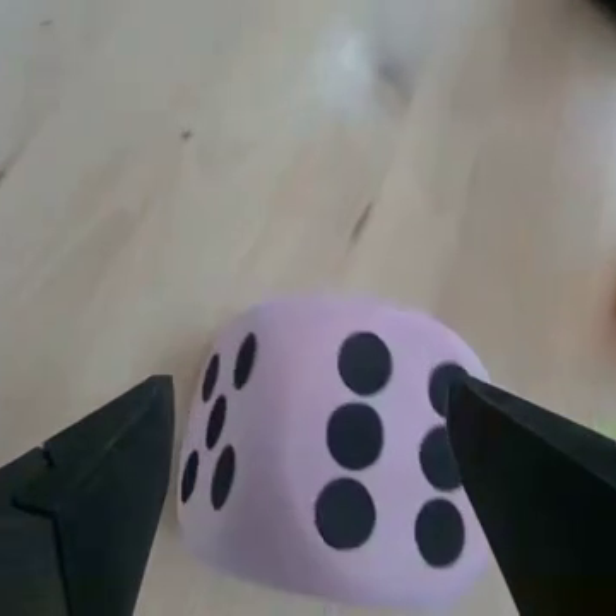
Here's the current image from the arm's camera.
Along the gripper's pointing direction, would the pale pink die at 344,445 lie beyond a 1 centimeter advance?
yes
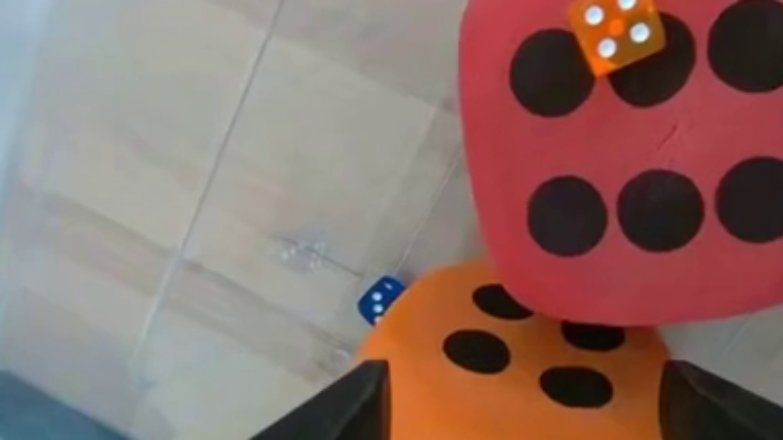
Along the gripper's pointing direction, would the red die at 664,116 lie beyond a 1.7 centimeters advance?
yes
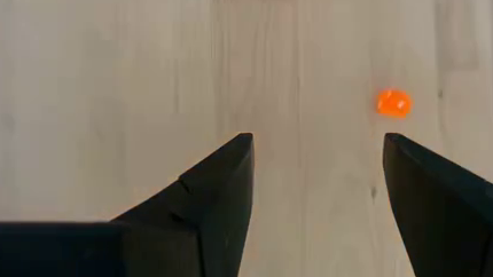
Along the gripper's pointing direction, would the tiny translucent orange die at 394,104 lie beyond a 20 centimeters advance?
no
